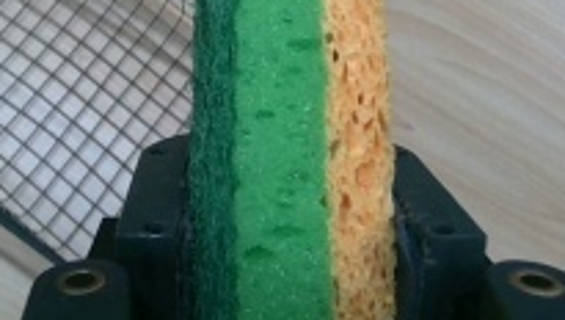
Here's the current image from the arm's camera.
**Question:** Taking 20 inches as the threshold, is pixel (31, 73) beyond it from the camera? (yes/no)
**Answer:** no

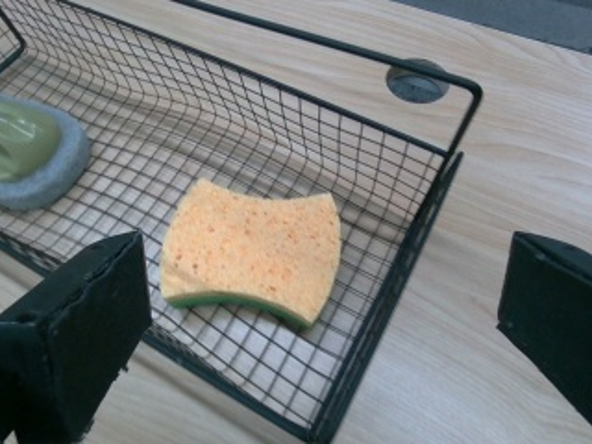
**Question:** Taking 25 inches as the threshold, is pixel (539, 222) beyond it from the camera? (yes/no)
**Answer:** no

